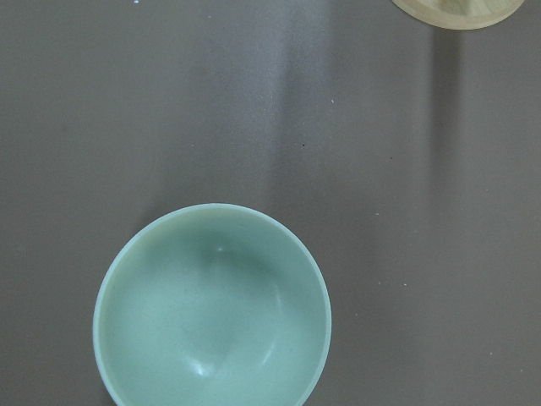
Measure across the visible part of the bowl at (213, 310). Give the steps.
Physical span ≈ 13.3 cm
Edge pixels: (95, 304), (329, 304)
Apparent span = 329 − 95 = 234 px
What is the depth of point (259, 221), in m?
0.24
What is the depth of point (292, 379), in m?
0.23
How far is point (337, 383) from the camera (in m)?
0.27
